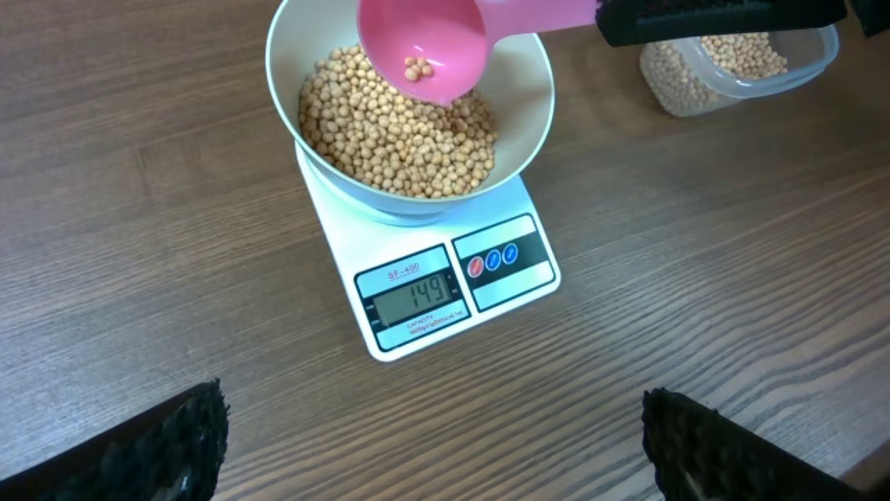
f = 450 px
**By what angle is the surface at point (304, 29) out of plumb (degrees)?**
Around 9°.

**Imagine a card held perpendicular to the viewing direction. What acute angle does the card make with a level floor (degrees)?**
Around 20°.

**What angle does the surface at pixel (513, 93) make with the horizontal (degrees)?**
Around 74°.

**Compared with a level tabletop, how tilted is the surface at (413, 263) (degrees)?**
Around 8°.

